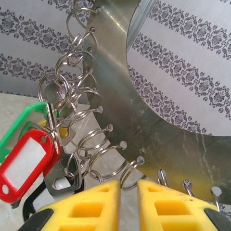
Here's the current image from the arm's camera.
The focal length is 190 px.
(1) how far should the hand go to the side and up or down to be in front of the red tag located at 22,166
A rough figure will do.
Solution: Correction is 6 centimetres left and 0 centimetres up.
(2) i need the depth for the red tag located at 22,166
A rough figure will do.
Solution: Roughly 11 centimetres.
